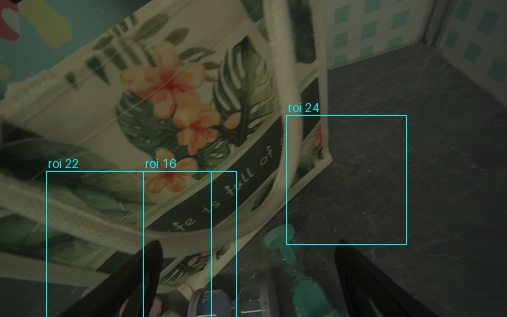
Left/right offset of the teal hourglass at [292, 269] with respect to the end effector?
Right by 5.5 centimetres.
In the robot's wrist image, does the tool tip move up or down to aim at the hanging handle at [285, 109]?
Up.
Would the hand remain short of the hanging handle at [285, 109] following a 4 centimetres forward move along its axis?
Yes.
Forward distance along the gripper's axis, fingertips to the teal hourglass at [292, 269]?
8.2 centimetres.
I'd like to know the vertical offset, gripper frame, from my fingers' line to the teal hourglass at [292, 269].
Down by 13.9 centimetres.
